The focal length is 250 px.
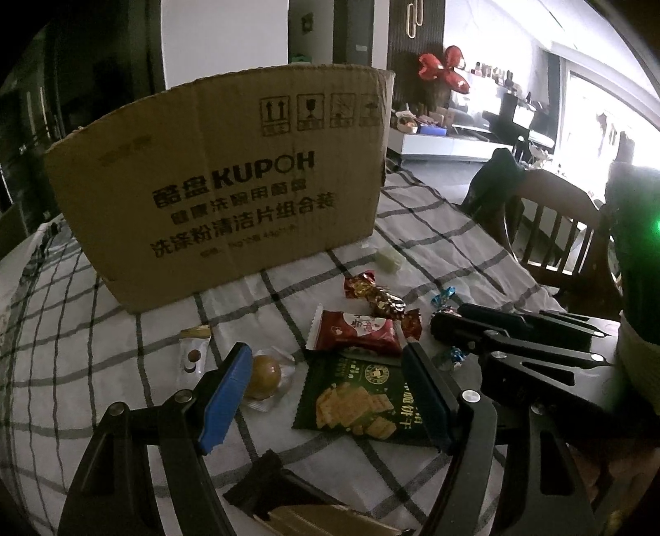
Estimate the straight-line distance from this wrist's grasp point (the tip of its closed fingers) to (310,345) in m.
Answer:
0.022

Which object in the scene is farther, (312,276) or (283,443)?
(312,276)

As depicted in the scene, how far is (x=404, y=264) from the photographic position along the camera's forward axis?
21.5cm

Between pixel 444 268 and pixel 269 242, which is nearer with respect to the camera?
pixel 269 242

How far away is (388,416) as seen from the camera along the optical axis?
0.120 m

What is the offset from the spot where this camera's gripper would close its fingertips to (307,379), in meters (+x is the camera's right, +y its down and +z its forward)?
(-0.012, 0.026, 0.016)

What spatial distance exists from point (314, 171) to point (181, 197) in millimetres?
88

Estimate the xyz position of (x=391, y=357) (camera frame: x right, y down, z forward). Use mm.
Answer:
(39, 47, 147)

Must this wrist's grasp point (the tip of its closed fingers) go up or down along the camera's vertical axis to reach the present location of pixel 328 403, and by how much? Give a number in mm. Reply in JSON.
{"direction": "down", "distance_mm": 32}

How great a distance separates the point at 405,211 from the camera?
27.4cm

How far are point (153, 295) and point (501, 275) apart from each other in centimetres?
31.0

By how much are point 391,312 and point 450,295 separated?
0.063m

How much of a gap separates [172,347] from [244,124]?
0.156 metres

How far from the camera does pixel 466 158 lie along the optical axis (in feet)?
7.356

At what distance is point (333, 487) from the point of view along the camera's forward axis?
10.2 centimetres

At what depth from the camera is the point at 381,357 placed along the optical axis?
0.147 m

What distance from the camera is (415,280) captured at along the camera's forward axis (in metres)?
0.203

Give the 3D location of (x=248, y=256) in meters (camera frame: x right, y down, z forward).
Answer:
(-0.060, -0.019, 0.187)

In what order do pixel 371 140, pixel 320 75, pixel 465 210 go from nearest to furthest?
pixel 320 75 → pixel 371 140 → pixel 465 210

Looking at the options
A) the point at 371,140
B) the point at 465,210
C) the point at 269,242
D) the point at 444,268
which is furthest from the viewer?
the point at 465,210

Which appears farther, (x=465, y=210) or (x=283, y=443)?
(x=465, y=210)

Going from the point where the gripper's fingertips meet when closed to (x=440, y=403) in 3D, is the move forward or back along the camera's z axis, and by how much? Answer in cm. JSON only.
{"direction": "back", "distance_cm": 5.9}

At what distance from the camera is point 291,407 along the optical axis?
13.4 cm

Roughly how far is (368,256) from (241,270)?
0.360 feet

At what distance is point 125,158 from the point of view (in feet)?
0.303

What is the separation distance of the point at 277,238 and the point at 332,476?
0.536 ft

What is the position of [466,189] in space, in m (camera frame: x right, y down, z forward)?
(1.315, -0.861, 2.028)
